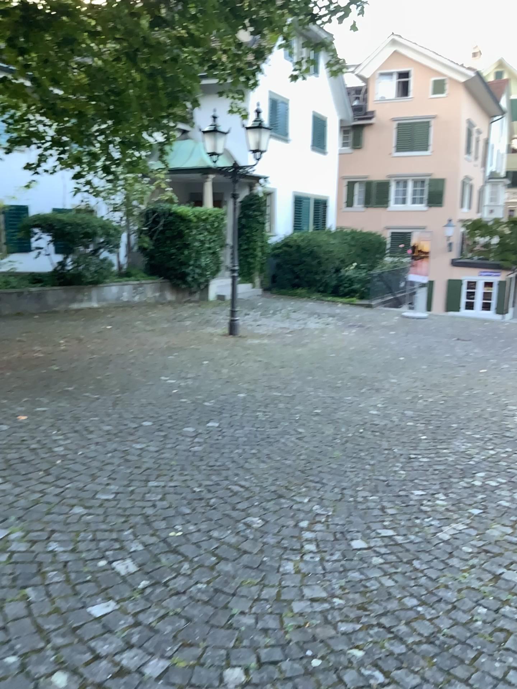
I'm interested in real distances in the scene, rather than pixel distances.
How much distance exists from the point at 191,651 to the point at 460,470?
100 inches

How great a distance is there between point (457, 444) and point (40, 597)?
3366 mm

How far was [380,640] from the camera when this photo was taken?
6.84 ft

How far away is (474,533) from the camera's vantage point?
3006 mm

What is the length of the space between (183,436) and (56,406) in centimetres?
124

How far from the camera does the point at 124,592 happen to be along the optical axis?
7.59ft

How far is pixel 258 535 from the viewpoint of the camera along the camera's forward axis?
2.87 meters

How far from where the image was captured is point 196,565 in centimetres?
255

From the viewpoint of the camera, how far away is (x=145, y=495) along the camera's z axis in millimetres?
3264

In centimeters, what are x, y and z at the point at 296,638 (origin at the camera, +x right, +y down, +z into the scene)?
(14, 109, 209)

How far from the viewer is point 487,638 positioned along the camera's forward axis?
214 centimetres

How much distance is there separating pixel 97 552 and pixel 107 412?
235 centimetres

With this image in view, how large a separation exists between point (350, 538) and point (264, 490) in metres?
0.74

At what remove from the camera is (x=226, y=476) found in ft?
12.0

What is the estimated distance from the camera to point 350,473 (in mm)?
3836

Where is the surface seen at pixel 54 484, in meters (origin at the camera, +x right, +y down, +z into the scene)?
(-1.18, 0.85, 3.33)

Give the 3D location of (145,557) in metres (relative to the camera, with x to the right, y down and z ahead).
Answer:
(-0.50, 0.99, 2.59)
